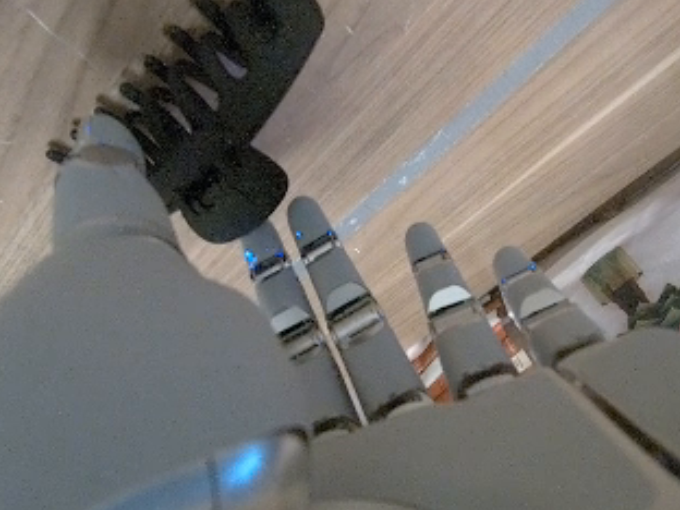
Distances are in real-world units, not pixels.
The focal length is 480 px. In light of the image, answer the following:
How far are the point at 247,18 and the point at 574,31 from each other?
0.173 metres

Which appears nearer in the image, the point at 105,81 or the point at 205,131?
the point at 205,131

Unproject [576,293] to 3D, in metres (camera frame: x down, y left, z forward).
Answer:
(0.032, -0.211, 0.431)

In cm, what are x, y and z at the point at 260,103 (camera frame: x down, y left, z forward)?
(-4.1, 2.4, 14.7)

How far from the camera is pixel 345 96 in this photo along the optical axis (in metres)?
0.216

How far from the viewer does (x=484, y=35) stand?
221mm

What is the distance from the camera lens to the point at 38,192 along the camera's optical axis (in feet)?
0.625

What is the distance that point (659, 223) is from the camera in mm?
396

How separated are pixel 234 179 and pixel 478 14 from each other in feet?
0.422

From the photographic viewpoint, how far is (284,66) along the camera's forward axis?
0.146m

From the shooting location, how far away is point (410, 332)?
511mm

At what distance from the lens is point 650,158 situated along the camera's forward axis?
400 millimetres

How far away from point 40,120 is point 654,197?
0.433 metres

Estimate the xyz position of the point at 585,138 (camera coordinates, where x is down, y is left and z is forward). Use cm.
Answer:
(-7.1, -16.5, 33.0)

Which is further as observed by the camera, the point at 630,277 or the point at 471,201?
the point at 630,277

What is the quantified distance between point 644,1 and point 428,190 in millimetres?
136

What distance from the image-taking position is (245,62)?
0.148m

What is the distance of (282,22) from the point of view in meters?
0.144

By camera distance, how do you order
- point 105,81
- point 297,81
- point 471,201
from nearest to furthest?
point 105,81 < point 297,81 < point 471,201

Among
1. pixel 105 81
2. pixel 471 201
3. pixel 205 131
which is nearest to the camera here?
pixel 205 131

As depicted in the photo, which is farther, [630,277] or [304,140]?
[630,277]

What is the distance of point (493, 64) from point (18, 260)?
0.233m

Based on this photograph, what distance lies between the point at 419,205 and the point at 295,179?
100 millimetres
